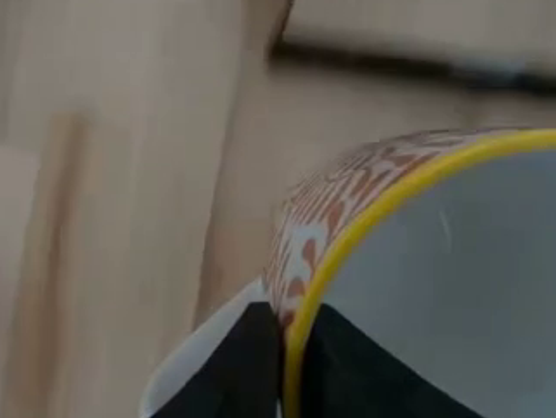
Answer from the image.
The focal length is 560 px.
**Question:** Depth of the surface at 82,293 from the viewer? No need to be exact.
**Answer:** Approx. 11 inches

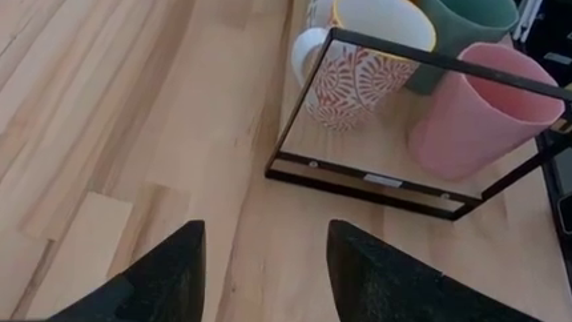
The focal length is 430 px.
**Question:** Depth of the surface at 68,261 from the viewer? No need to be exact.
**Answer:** Approx. 13 inches

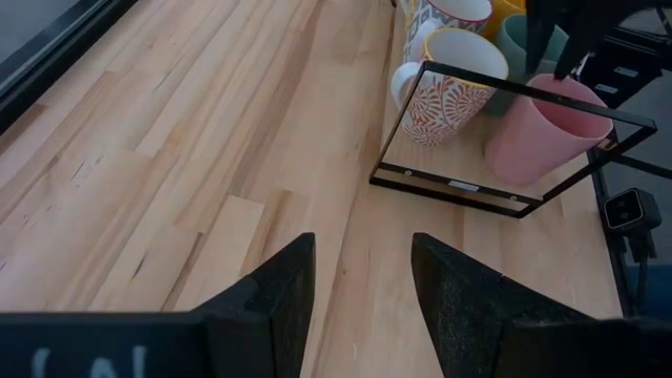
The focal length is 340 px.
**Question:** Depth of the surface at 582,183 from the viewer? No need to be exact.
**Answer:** Approx. 19 inches

